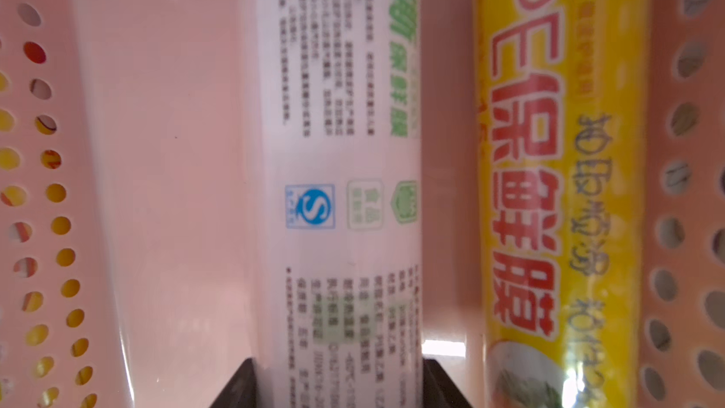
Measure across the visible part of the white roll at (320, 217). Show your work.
Physical size ≈ 4.7 cm
Endpoints: (254, 219), (420, 216)
Apparent size = √((420 - 254)² + (219 - 216)²) = 166 px
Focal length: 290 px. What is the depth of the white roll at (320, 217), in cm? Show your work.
Depth = focal length · physical size / apparent size = 290 · 4.7 / 166 = 8.2 cm
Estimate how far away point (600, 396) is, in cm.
8.3
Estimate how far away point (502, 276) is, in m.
0.092
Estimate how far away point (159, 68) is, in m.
0.144
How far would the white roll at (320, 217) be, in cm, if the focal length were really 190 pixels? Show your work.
Depth = focal length · physical size / apparent size = 190 · 4.7 / 166 = 5.4 cm
